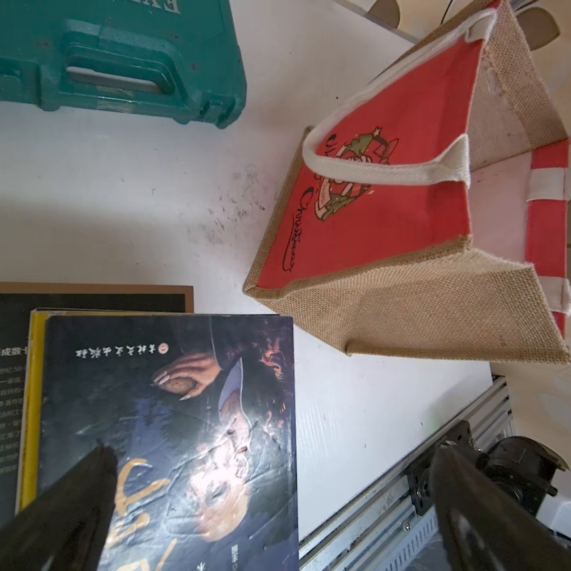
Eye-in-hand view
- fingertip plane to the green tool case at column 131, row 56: 28 cm
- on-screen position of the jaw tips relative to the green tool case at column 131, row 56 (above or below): below
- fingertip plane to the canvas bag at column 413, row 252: 14 cm
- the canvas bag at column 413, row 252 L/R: right
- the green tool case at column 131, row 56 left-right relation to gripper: left
